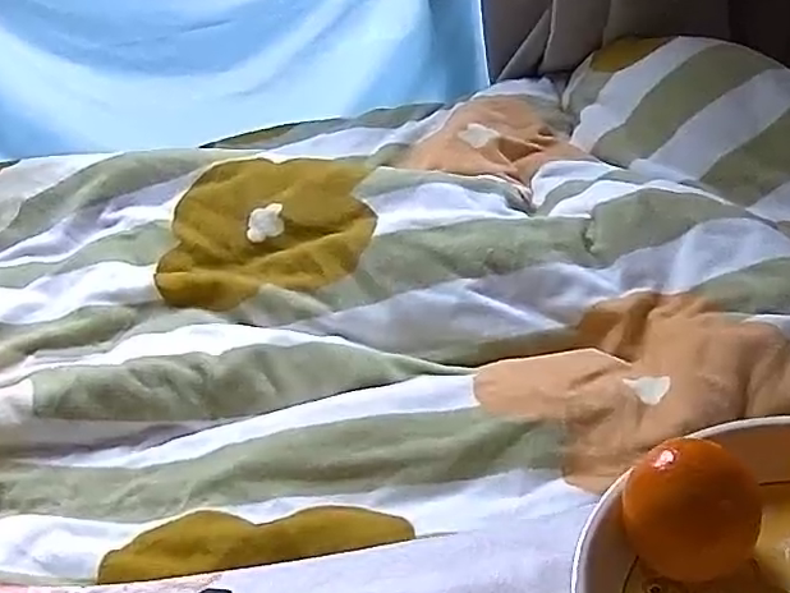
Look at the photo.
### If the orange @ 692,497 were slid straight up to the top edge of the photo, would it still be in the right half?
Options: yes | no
yes

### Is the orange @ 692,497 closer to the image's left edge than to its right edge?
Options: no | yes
no

